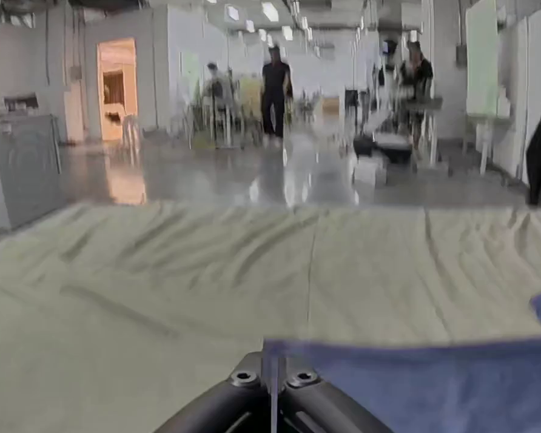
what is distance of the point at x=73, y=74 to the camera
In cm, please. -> approximately 636.8 centimeters
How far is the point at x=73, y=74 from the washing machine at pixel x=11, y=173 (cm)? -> approximately 577.3 centimeters
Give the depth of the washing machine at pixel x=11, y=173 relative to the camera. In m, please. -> approximately 1.973 meters
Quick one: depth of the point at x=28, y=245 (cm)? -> approximately 78.8 centimeters
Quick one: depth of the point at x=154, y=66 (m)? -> approximately 6.599 meters
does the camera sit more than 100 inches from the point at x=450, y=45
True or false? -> true
